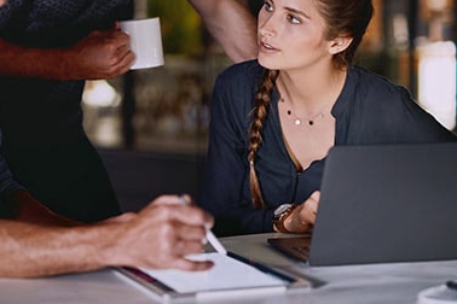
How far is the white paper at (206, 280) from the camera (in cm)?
134.9
